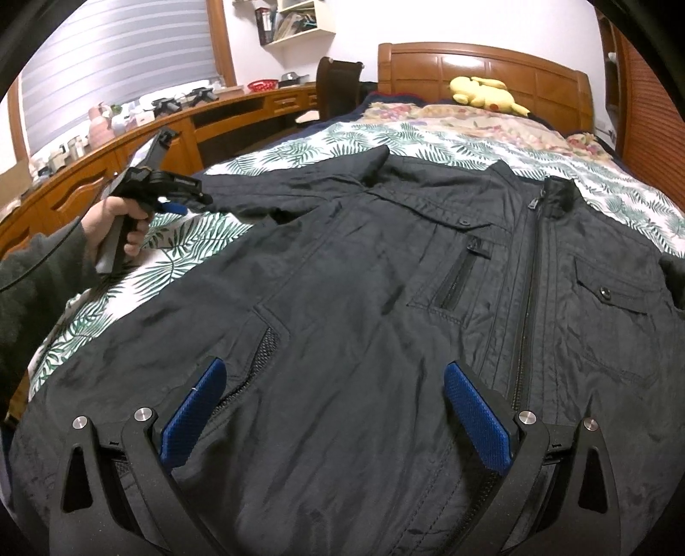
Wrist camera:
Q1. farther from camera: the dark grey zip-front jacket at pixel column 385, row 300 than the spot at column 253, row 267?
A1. No.

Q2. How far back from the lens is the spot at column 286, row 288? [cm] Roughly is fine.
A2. 19 centimeters.

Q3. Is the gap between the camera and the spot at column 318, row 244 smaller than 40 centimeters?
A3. Yes.

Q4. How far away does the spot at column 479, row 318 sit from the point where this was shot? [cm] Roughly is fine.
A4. 15 centimeters.

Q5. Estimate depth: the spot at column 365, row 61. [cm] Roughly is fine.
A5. 136 centimeters.

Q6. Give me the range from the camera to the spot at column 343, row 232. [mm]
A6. 230 millimeters.

